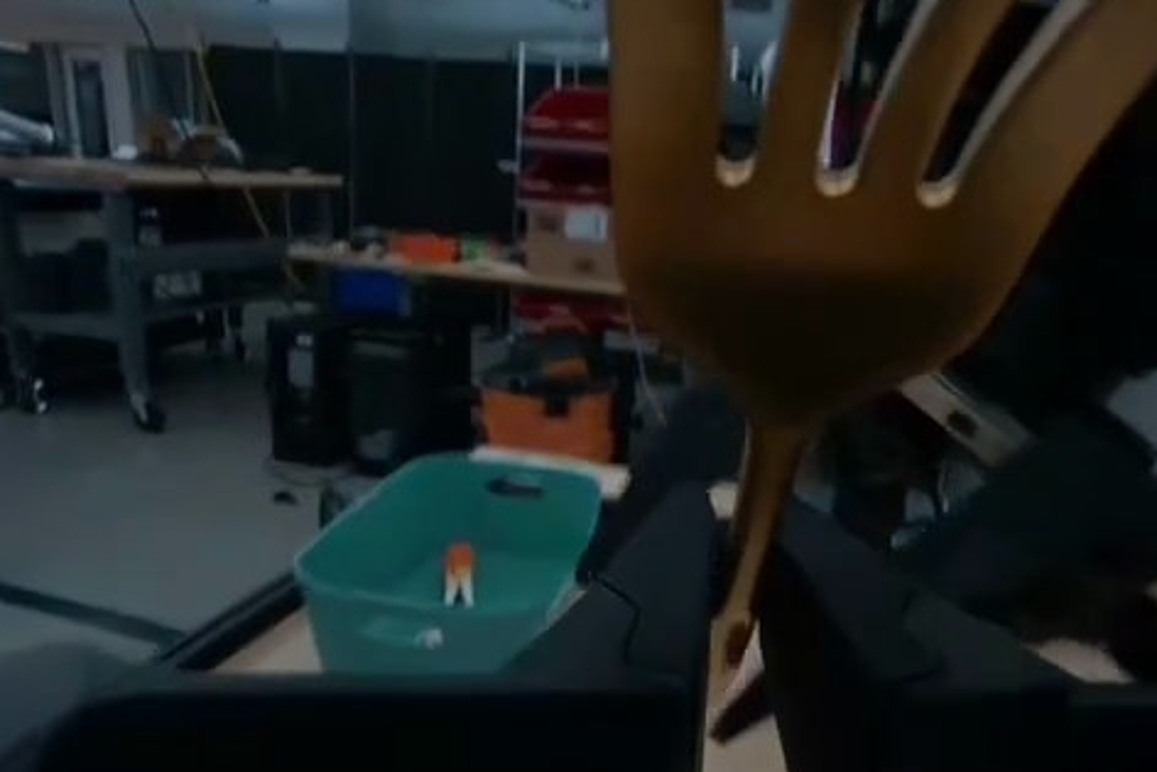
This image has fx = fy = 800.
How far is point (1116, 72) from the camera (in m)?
0.063
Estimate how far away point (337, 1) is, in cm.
464.4
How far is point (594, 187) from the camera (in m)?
3.840
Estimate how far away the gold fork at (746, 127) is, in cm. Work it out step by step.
True span ~ 4.3 cm
Endpoints: (611, 26), (994, 312)
Span in pixels = sqrt((994 - 611)**2 + (312 - 26)**2) = 478 px
Distance = focal length * true span / span in pixels = 800 * 4.3 / 478 = 7.2 cm
